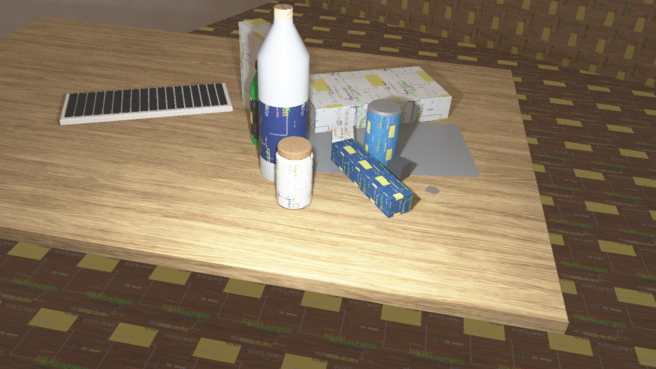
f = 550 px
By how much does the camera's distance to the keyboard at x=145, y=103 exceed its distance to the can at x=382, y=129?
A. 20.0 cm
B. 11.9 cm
A. 20.0 cm
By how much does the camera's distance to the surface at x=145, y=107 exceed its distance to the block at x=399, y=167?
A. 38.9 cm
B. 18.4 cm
B. 18.4 cm
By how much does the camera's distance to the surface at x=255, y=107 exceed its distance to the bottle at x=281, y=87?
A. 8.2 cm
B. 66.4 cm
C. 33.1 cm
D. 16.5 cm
D. 16.5 cm
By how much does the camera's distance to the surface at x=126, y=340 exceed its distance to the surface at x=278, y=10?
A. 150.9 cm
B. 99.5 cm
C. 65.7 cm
B. 99.5 cm
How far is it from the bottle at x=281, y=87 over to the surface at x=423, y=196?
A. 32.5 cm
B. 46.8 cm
A. 32.5 cm
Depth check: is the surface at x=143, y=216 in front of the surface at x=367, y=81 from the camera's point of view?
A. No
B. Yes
B. Yes
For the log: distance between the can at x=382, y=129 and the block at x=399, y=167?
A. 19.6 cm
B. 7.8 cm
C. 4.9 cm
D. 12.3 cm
B. 7.8 cm
